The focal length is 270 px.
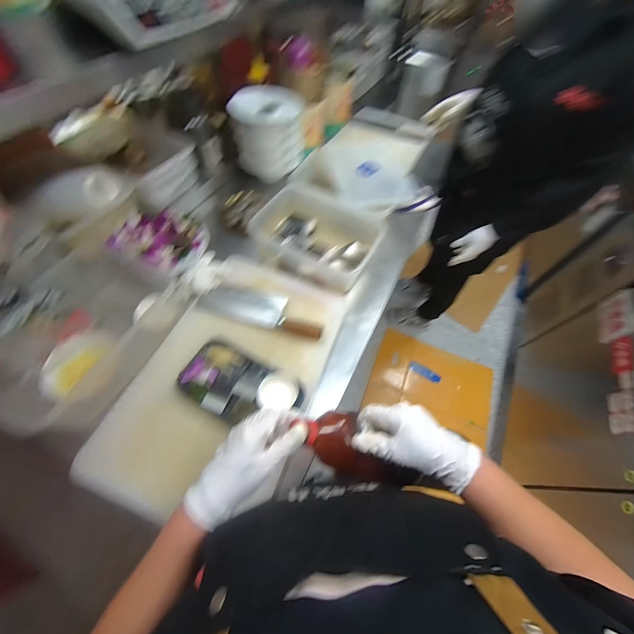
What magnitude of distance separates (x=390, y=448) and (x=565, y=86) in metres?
0.85

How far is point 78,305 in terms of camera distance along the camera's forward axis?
0.57 metres

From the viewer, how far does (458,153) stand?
0.86 m

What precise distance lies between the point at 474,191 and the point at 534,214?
0.18 m

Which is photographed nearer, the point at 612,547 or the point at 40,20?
the point at 40,20

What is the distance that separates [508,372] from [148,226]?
5.682 feet

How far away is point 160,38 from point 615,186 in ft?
5.87

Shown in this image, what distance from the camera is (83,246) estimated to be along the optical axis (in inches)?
22.85

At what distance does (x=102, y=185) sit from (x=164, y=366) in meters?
0.41

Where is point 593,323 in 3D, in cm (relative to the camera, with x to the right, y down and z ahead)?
(105.8, 2.3, 104.0)

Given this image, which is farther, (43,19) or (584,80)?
(584,80)

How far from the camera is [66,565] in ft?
2.89

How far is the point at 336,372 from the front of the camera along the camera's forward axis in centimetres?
60.2

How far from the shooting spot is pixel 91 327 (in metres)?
0.57

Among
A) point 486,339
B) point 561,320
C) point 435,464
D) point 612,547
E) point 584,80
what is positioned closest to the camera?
point 435,464

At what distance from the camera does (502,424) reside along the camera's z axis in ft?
4.36

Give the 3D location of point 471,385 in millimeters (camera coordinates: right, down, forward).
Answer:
(796, 351, 1403)

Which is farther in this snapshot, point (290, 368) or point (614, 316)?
point (614, 316)

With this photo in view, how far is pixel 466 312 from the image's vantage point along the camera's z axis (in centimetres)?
175.5

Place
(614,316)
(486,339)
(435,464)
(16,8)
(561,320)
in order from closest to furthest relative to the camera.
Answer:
1. (435,464)
2. (16,8)
3. (614,316)
4. (561,320)
5. (486,339)

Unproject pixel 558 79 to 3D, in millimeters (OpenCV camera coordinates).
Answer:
(533, -525, 601)

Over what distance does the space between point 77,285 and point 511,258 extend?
2125 mm

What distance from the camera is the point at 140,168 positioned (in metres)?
0.83
